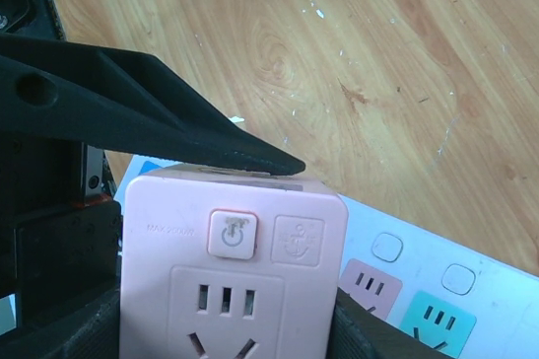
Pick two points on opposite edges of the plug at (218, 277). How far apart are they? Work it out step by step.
Real size ≈ 5.7 cm
Endpoints: (122, 268), (335, 290)
Size in pixels = √((335 - 122)² + (290 - 268)²) = 214 px
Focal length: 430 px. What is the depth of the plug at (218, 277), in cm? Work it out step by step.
Depth = focal length · real size / size in pixels = 430 · 5.7 / 214 = 11.5 cm
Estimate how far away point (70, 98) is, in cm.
11.0
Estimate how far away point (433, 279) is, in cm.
23.8
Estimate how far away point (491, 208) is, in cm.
26.0
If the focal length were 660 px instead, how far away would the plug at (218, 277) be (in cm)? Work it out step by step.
Depth = focal length · real size / size in pixels = 660 · 5.7 / 214 = 17.6 cm
